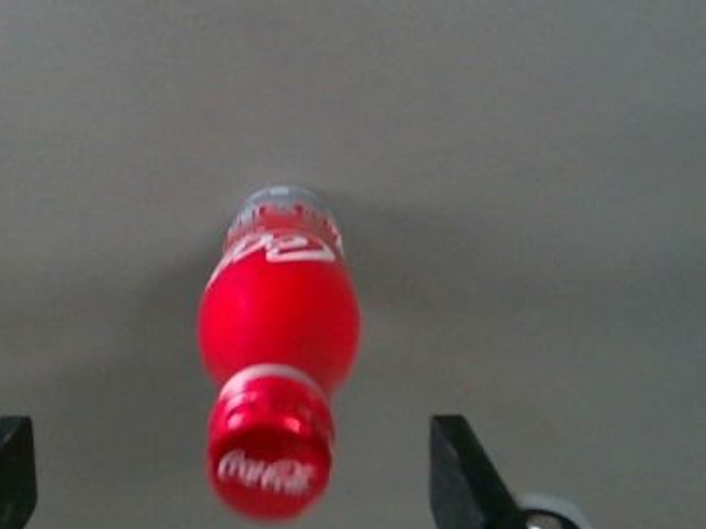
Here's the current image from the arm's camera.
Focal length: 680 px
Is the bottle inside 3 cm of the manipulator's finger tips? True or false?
False.
